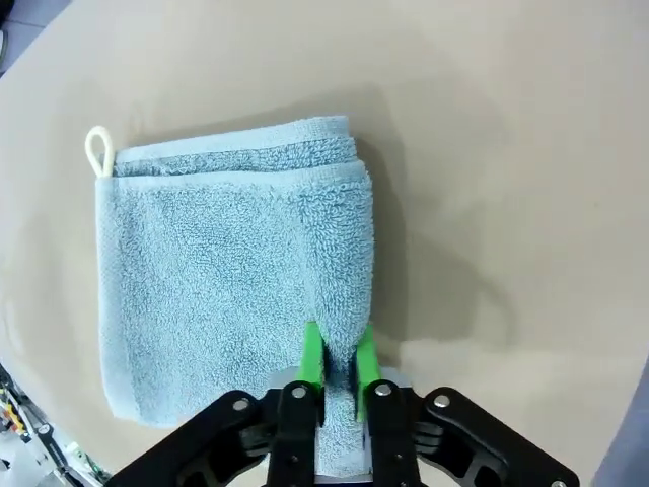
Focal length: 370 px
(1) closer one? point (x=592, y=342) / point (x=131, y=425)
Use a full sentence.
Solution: In this photo, of point (x=592, y=342) and point (x=131, y=425), the one closer to the camera is point (x=592, y=342).
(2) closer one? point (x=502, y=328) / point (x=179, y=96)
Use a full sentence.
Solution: In this photo, of point (x=502, y=328) and point (x=179, y=96), the one closer to the camera is point (x=502, y=328).
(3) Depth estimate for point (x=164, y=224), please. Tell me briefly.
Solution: In camera coordinates, point (x=164, y=224) has a depth of 0.180 m.
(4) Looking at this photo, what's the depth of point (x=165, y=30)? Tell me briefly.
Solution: Point (x=165, y=30) sits 0.174 m from the camera.
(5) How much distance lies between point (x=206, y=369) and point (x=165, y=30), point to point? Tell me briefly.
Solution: The 3D distance between point (x=206, y=369) and point (x=165, y=30) comes to 0.196 m.
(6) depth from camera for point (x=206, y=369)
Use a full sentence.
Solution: Seen from the camera, point (x=206, y=369) lies at a depth of 0.189 m.
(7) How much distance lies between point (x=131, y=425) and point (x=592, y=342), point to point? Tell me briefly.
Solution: From point (x=131, y=425) to point (x=592, y=342) it is 0.397 m.
